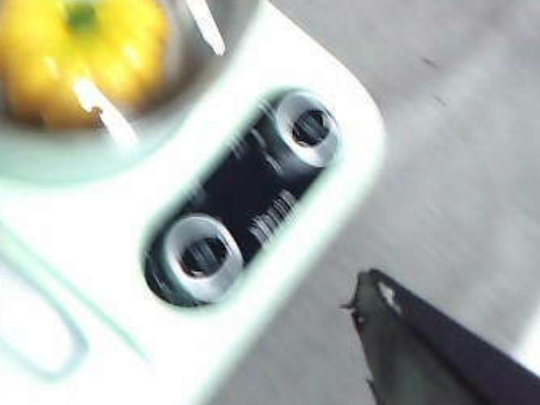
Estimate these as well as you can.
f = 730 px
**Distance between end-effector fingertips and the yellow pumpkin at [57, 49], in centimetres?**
19.5 cm.

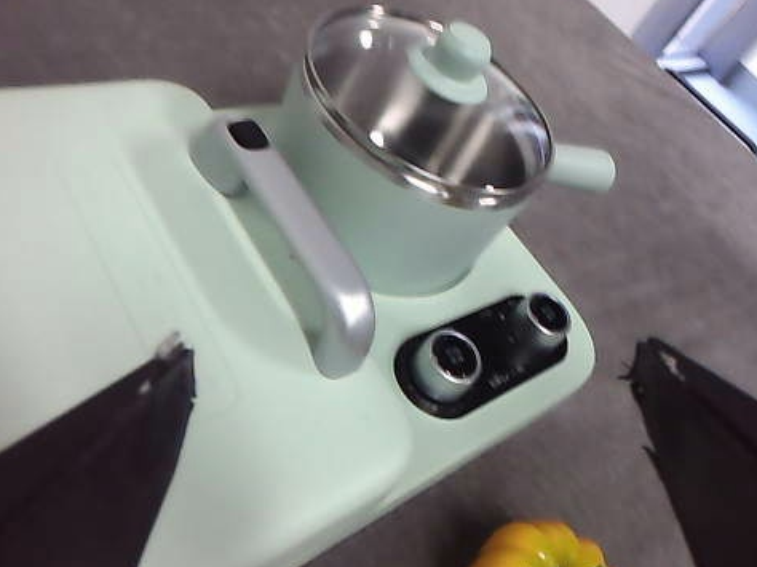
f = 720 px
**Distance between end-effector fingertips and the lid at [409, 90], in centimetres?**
28.2 cm.

